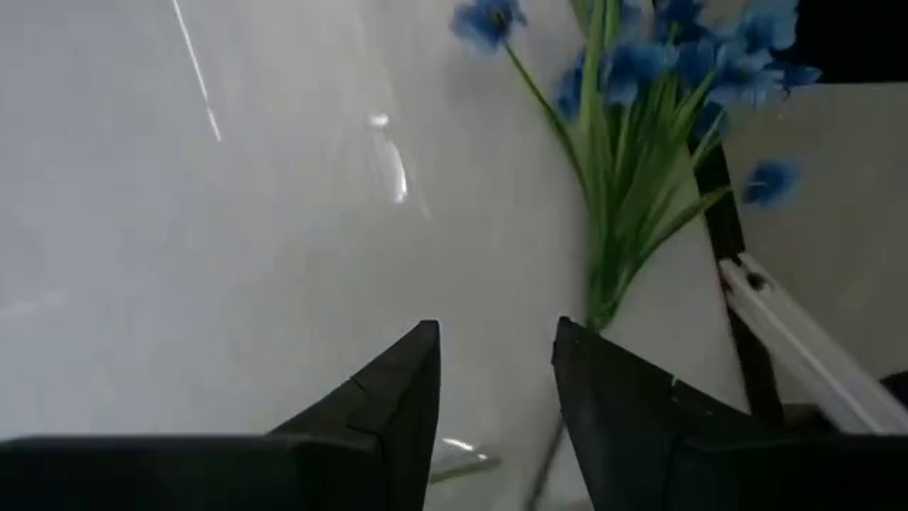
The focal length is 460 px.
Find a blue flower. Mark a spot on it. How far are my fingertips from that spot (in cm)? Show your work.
Where the fingertips would meet: at (500, 340), depth ≈ 11.0 cm
Blue flower: at (773, 176), depth ≈ 27.9 cm
Ahead = object depth - fingertip depth = 27.9 - 11.0 = 16.9 cm
Right of the fingertips ≈ 18.3 cm
Down from the fingertips ≈ -7.0 cm
Distance = √(ahead² + right² + down²) = √(16.9² + 18.3² + (-7.0)²) = 25.9 cm
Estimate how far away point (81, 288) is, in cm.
20.8
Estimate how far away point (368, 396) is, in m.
0.069
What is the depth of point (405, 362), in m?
0.082
